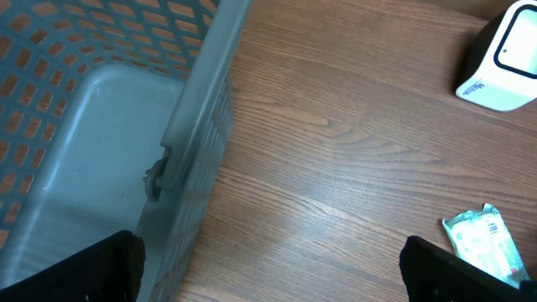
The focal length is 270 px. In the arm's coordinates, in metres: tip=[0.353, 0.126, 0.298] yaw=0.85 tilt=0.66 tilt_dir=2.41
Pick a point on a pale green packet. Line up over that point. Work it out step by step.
Pale green packet: pixel (476, 229)
Where the gripper would land: (266, 217)
Error right in the image ≈ 0.287 m
Error up in the image ≈ -0.013 m
Image right, in the arm's axes = (cos(yaw), sin(yaw)) = (cos(0.85), sin(0.85)) = (0.660, 0.751)
Image up, in the arm's axes = (-sin(yaw), cos(yaw)) = (-0.751, 0.660)
Move = error right * image right + error up * image up = 0.287 * (0.660, 0.751) + (-0.013) * (-0.751, 0.660) = (0.199, 0.207) m
Goal = tip + move = (0.353, 0.126) + (0.199, 0.207) = (0.552, 0.333) m
Length of the move = sqrt(0.199^2 + 0.207^2) = 0.287 m
Lined up already (within 0.02 m)? 0.287 >= 0.02, so no
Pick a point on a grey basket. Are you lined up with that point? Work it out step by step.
Grey basket: pixel (105, 96)
Where the gripper would land: (266, 217)
Error right in the image ≈ -0.240 m
Error up in the image ≈ 0.171 m
Image right, in the arm's axes = (cos(yaw), sin(yaw)) = (cos(0.85), sin(0.85)) = (0.660, 0.751)
Image up, in the arm's axes = (-sin(yaw), cos(yaw)) = (-0.751, 0.660)
Move = error right * image right + error up * image up = -0.240 * (0.660, 0.751) + 0.171 * (-0.751, 0.660) = (-0.287, -0.067) m
Goal = tip + move = (0.353, 0.126) + (-0.287, -0.067) = (0.066, 0.059) m
Length of the move = sqrt((-0.287)^2 + (-0.067)^2) = 0.295 m
Lined up (within 0.02 m)? 0.295 >= 0.02, so no
